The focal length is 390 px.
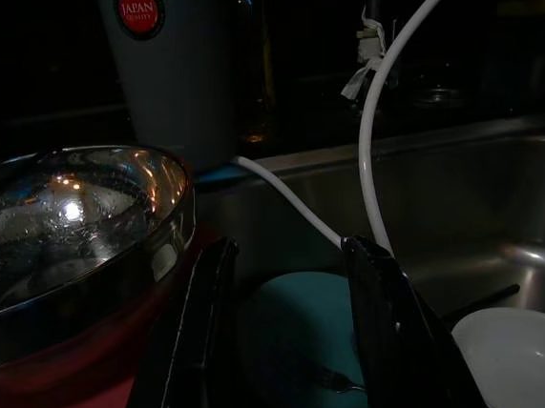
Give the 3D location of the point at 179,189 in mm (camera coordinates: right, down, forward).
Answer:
(-48, -8, 202)

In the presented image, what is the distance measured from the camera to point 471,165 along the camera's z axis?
1.594ft

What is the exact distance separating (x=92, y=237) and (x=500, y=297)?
1.613 ft

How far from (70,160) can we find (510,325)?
0.45 m

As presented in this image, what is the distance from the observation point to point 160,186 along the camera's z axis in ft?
0.71

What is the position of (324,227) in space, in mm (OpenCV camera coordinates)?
(59, 26, 446)

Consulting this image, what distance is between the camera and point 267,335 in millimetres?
432

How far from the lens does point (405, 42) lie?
1.162 feet

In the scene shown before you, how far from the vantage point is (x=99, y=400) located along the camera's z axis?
17.0 cm

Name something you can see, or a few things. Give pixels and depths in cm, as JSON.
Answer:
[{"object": "fork", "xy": [335, 380], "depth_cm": 39.9}]

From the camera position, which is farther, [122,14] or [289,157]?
[289,157]

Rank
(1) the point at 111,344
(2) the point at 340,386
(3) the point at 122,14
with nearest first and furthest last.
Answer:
(1) the point at 111,344 → (3) the point at 122,14 → (2) the point at 340,386

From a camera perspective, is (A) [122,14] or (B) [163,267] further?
(A) [122,14]

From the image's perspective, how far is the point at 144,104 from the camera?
363mm

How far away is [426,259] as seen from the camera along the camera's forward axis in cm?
52.8

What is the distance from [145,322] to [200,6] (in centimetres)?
27.6

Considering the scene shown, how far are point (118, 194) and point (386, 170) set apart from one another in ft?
1.06

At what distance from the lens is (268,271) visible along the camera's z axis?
482 millimetres
